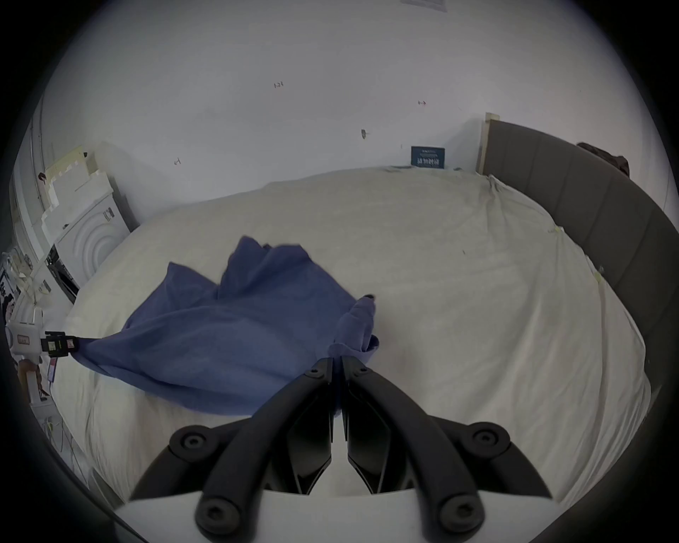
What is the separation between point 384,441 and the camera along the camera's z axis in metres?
0.06

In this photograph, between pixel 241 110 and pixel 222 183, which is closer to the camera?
pixel 241 110

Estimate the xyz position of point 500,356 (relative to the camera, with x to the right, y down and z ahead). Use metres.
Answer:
(0.220, 0.117, 0.203)

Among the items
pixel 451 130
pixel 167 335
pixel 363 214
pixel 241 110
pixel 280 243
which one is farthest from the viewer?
pixel 451 130

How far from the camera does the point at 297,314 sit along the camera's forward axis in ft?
0.93

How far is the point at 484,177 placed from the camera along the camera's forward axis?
660 millimetres

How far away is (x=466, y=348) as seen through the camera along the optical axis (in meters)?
0.22

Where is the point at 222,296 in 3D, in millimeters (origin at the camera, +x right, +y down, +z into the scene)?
(-212, 44, 325)

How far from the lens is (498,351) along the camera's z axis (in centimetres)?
20.9

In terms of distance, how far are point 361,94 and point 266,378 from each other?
983 mm

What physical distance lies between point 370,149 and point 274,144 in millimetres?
437

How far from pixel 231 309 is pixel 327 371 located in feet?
0.89

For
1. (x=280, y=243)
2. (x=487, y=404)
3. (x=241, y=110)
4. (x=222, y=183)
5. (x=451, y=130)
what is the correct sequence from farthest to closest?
(x=222, y=183) > (x=451, y=130) > (x=241, y=110) > (x=280, y=243) > (x=487, y=404)

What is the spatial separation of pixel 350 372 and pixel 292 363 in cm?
17.3

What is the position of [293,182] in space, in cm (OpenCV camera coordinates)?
(-19.7, -37.9, 78.5)

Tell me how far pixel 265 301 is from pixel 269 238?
0.20 meters

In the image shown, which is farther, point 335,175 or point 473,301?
point 335,175

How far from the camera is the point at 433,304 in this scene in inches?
11.14

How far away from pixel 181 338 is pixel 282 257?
0.23 meters

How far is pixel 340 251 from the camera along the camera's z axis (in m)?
0.39

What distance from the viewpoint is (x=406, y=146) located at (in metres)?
0.78

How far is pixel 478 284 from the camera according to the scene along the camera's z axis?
0.29m

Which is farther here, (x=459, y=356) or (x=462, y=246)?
(x=462, y=246)
